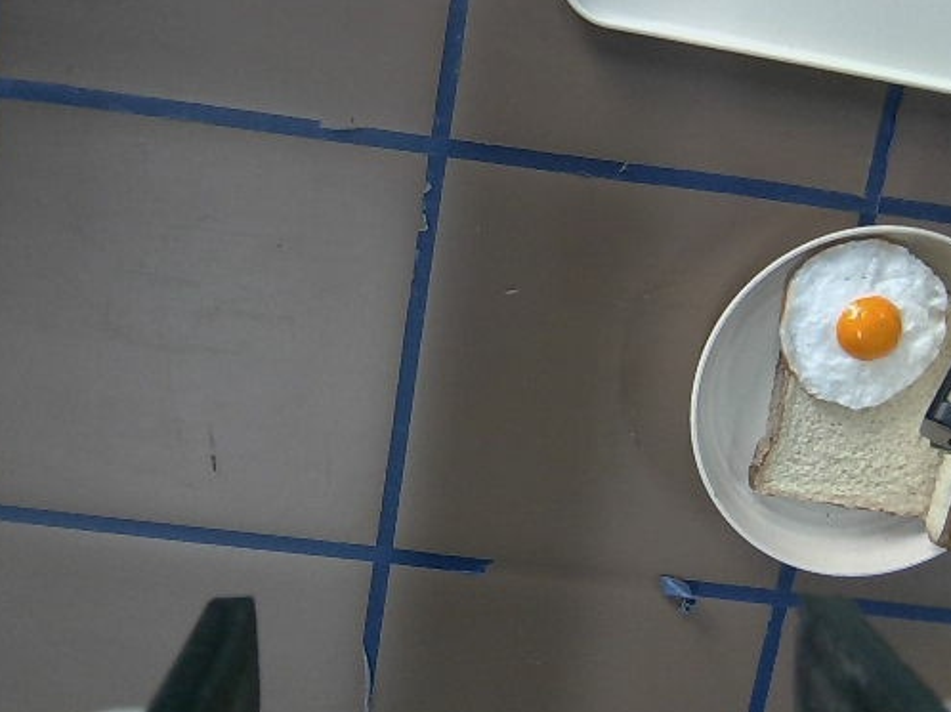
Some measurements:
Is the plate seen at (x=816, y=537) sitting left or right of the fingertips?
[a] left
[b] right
b
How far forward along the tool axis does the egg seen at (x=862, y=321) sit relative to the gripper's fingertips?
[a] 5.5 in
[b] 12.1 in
b
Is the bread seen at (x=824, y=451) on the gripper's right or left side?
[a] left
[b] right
b
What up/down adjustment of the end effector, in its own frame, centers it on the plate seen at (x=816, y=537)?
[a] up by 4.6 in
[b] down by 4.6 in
b
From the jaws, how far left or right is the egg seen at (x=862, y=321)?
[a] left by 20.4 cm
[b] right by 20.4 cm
b
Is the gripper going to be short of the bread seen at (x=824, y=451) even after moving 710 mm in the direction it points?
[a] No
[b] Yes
a
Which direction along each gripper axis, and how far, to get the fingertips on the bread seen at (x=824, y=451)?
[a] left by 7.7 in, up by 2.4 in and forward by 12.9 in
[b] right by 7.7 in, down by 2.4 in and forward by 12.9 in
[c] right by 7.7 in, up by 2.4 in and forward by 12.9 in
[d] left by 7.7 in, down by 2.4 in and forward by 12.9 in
b
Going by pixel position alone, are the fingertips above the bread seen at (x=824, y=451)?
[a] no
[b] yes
a
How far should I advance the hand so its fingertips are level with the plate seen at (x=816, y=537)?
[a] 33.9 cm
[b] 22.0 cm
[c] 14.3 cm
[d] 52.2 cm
a
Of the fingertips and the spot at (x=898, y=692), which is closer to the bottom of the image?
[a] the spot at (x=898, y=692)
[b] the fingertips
a
